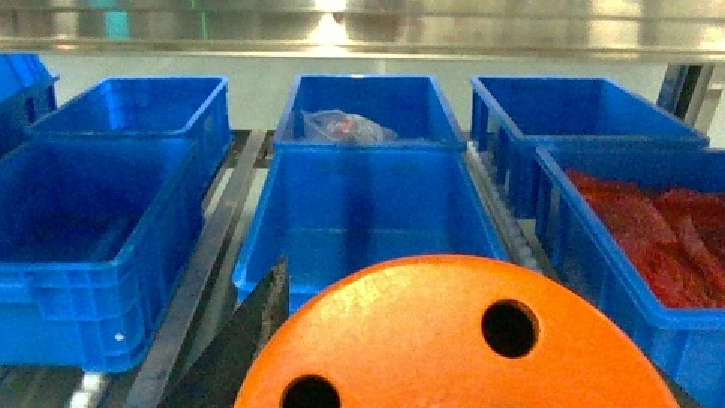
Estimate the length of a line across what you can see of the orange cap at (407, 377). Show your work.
True span ≈ 5.0 cm
Endpoints: (246, 377), (661, 377)
Apparent span = 661 - 246 = 415 px
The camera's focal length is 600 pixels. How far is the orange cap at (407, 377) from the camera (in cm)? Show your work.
Distance = focal length * true span / apparent span = 600 * 5.0 / 415 = 7.2 cm
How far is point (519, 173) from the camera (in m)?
1.11
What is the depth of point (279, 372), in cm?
7.2
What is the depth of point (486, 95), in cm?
132.7
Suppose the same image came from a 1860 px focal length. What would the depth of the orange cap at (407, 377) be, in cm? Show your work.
Distance = focal length * true span / apparent span = 1860 * 5.0 / 415 = 22.4 cm
